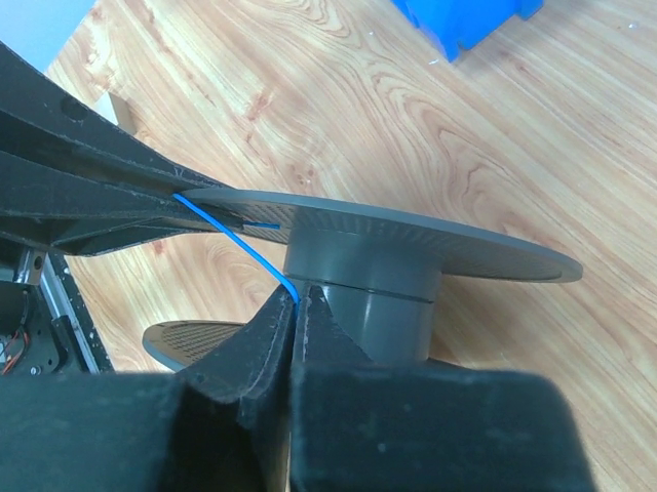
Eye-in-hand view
What's the distance to pixel (x=142, y=312) from the camera position? Answer in m. -> The camera is 0.429 m from pixel (x=142, y=312).
Pixel (x=402, y=251) — depth? Answer in m. -> The depth is 0.187 m.
More than 0.4 m between the camera and pixel (x=616, y=169)? -> No.
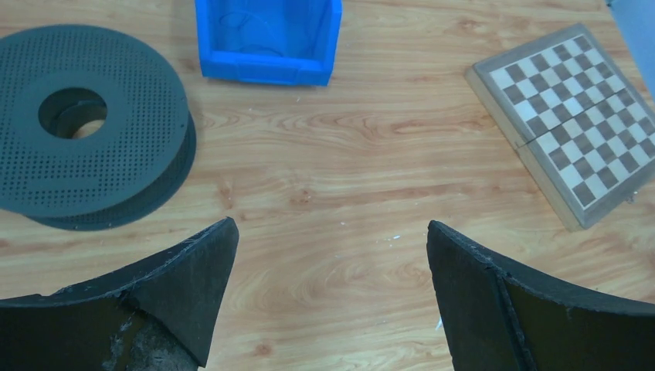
What's the distance to pixel (x=526, y=137) from the camera position? Answer in m. -> The camera is 0.485 m from pixel (x=526, y=137).
Pixel (x=205, y=195) — depth? Answer in m. -> The depth is 0.377 m.
More than 0.2 m between the camera and pixel (x=368, y=86)? -> Yes.
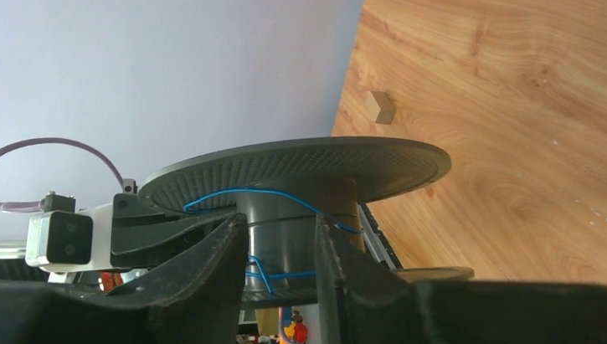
What's the distance to pixel (x=565, y=105) from the camera position? Answer in m. -> The camera is 0.275 m from pixel (x=565, y=105).
Pixel (x=579, y=130) — depth? Answer in m. -> The depth is 0.264 m.
More than 0.2 m between the camera and pixel (x=427, y=233)? -> Yes.
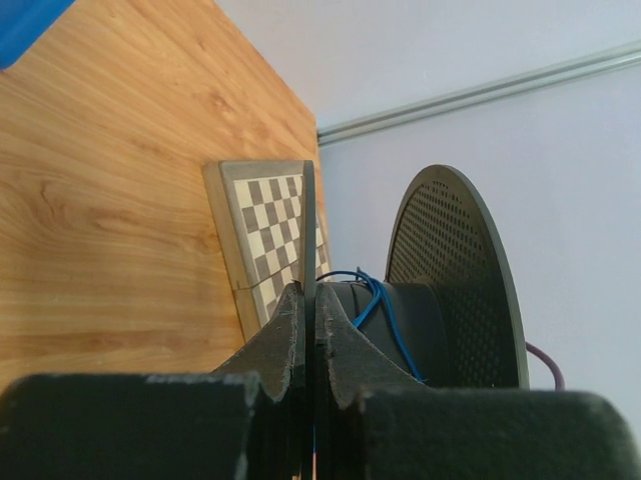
What's the distance to pixel (x=396, y=94) from the camera position? Answer in m. -> The camera is 0.858 m from pixel (x=396, y=94).
Pixel (x=595, y=146) — depth? Answer in m. -> The depth is 0.789 m.
More than 0.32 m between the camera and pixel (x=363, y=22)? -> Yes.
